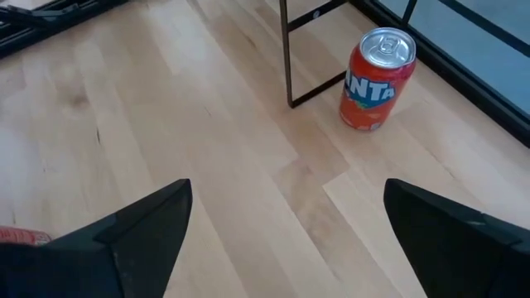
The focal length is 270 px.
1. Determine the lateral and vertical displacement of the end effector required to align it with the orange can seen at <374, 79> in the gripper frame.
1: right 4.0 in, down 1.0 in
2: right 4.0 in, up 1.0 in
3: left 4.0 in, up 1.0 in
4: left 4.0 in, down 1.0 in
2: right 4.0 in, up 1.0 in
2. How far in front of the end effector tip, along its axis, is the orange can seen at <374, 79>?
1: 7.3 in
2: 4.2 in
1: 7.3 in
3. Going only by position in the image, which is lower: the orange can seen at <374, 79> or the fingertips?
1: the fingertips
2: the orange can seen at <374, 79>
1: the fingertips
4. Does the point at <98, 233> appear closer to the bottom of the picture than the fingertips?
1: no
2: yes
2: yes
